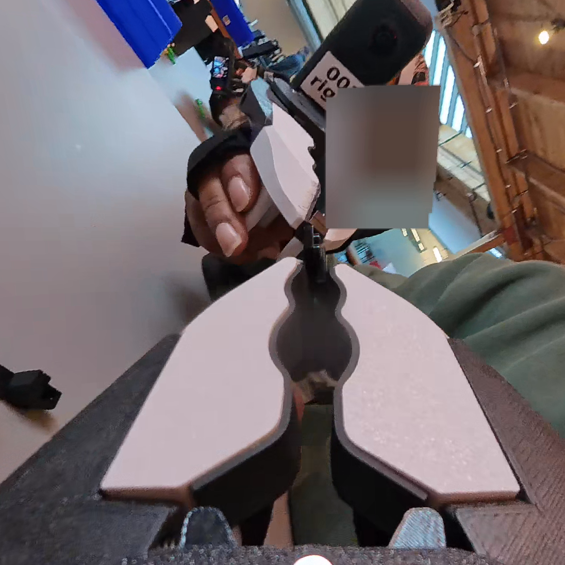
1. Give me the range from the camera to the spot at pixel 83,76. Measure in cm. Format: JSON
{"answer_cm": 39.3}
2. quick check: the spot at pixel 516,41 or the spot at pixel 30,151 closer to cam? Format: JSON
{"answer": "spot at pixel 30,151"}
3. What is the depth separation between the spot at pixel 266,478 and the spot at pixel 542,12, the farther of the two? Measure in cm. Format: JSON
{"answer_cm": 382.2}
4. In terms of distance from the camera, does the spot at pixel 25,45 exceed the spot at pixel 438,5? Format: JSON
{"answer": false}
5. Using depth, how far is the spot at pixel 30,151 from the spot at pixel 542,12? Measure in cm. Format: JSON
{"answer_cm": 516.8}
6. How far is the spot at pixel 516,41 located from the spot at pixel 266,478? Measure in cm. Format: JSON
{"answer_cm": 580.2}
